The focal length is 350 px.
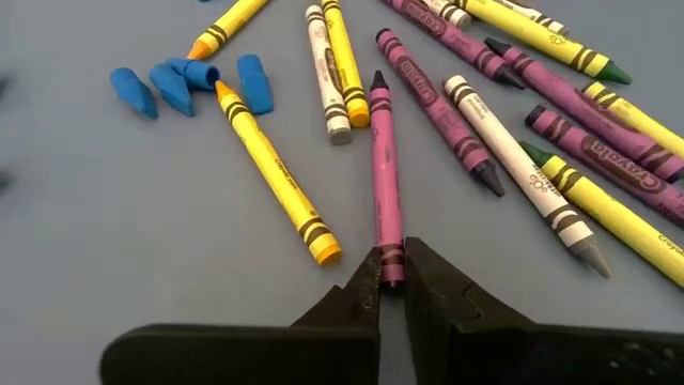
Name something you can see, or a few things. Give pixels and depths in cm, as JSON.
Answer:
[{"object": "pink crayon", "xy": [384, 170], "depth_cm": 11.5}]

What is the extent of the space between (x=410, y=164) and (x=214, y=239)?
0.071 metres

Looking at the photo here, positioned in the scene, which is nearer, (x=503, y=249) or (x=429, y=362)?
(x=429, y=362)

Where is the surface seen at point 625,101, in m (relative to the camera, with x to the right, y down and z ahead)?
(0.103, -0.035, 0.126)

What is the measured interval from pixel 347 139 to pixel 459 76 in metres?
0.053

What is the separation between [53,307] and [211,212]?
52mm

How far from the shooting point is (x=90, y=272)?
106mm

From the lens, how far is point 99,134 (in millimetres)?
133

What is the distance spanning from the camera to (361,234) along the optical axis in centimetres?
11.0

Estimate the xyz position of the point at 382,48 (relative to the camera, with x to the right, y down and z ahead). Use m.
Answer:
(0.016, -0.064, 0.149)

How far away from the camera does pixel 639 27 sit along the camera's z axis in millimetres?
154

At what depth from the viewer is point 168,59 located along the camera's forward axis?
0.142 metres

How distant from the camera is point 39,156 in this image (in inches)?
5.06

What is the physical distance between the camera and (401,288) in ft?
0.309

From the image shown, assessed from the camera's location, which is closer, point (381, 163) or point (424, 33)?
point (381, 163)

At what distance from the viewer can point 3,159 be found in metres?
0.128

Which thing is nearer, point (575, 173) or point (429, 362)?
point (429, 362)

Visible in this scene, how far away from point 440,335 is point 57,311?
10.9 cm
